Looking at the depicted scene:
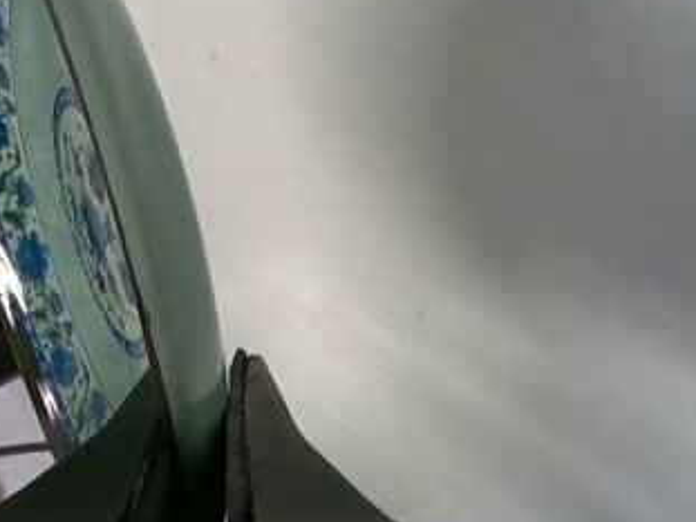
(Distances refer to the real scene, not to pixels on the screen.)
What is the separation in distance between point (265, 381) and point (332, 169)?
9.73 inches

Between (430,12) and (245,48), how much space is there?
3.95 inches

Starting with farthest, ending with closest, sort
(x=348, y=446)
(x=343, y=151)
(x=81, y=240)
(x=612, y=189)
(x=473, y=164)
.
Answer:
(x=348, y=446) > (x=343, y=151) > (x=473, y=164) > (x=612, y=189) > (x=81, y=240)

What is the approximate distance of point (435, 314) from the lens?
36.1cm

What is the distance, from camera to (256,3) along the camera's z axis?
355mm

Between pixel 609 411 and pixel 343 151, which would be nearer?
pixel 609 411

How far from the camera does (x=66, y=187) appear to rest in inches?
7.05

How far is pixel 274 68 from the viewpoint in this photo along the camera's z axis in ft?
1.195

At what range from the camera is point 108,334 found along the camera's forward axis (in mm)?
188

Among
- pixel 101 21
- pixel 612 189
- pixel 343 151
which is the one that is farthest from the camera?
pixel 343 151

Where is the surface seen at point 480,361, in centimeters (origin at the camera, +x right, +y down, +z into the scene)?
(5.2, 4.0, 35.5)

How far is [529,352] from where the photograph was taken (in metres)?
0.336

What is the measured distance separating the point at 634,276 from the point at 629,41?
0.249ft

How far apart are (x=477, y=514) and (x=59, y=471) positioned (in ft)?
1.093

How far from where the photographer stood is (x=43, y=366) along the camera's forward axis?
21.2 cm

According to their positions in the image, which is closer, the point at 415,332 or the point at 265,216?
the point at 415,332

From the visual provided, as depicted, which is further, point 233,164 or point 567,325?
point 233,164

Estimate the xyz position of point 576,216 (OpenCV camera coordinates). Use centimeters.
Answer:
(7.4, -1.5, 29.7)

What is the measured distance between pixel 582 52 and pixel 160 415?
0.671 ft

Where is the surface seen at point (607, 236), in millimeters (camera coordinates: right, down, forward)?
(82, -8, 292)

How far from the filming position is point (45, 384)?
21.2 centimetres

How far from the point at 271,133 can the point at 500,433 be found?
0.521 feet

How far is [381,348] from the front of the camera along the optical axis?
0.394 m
